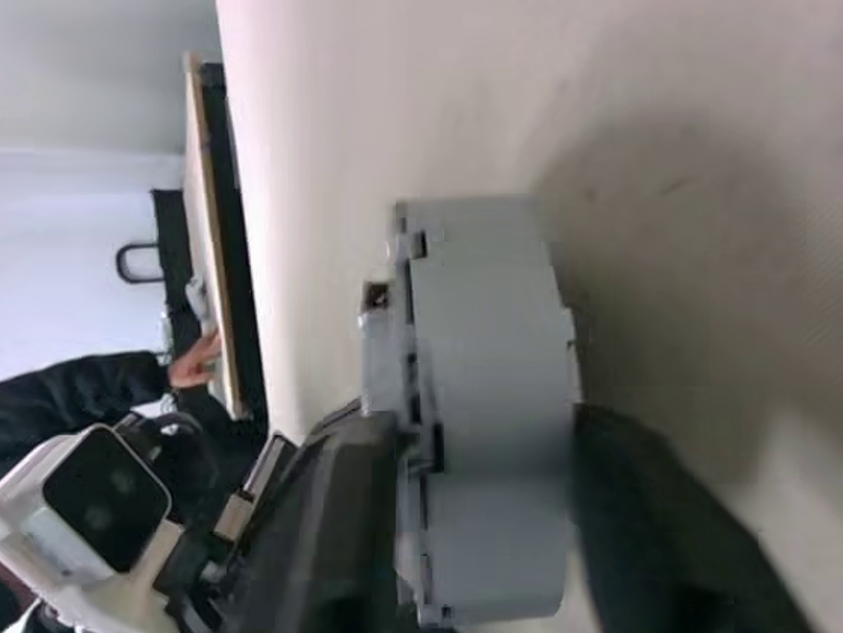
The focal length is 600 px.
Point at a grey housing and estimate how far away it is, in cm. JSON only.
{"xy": [488, 410], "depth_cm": 8.9}
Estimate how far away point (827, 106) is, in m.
0.085
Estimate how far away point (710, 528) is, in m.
0.067
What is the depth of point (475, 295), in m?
0.093
